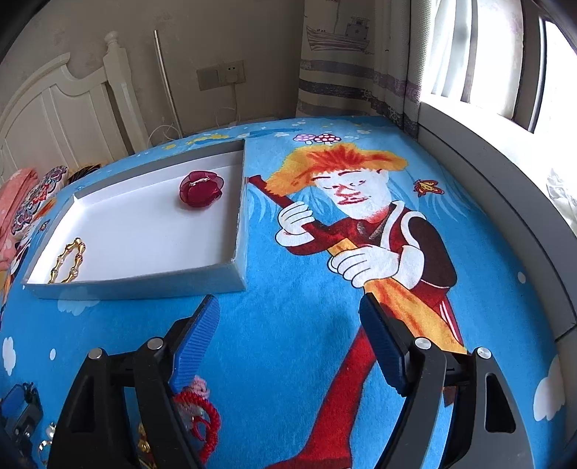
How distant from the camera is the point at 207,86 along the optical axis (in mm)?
682

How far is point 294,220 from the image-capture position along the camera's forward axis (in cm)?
18.9

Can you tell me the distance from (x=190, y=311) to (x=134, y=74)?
960 mm

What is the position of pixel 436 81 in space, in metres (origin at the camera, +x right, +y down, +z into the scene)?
(0.281, -0.297, 0.292)

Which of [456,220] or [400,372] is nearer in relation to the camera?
[400,372]

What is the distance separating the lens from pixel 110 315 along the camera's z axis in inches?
5.29

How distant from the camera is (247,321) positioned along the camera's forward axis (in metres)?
0.132

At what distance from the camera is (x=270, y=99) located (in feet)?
2.483

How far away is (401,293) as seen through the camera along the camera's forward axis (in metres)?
0.136

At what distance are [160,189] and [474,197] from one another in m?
0.374

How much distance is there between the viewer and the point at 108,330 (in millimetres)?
125

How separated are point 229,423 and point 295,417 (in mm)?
37

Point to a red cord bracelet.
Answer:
[201,421]

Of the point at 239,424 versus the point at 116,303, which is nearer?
the point at 239,424

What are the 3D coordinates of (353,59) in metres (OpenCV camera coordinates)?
(0.151, -0.416, 0.406)

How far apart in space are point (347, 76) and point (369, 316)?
0.548 meters

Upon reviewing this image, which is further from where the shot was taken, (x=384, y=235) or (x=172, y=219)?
(x=172, y=219)

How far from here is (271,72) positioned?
2.233 feet
